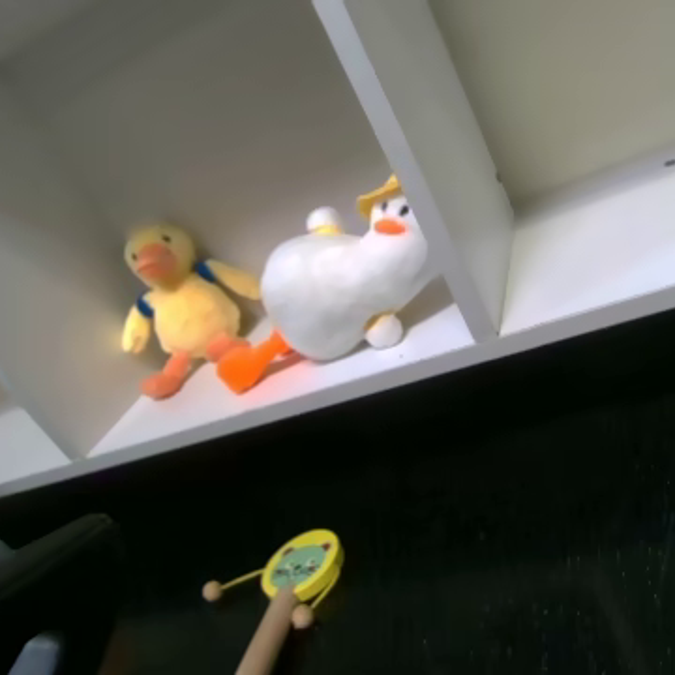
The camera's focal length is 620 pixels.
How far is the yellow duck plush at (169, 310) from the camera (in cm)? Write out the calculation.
True span ≈ 8.8 cm
Opposite edges: (129, 309), (238, 314)
Span in the image = √((238 − 129)² + (314 − 309)²) = 109 px
Depth = focal length × true span ÷ span in the image = 620 × 8.8 ÷ 109 = 50.1 cm
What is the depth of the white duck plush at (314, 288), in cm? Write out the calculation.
True span ≈ 7.2 cm
Opposite edges: (293, 241), (342, 352)
Span in the image = √((342 − 293)² + (352 − 241)²) = 121 px
Depth = focal length × true span ÷ span in the image = 620 × 7.2 ÷ 121 = 36.9 cm
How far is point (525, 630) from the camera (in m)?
0.271
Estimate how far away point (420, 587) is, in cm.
31.7
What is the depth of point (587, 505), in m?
0.313
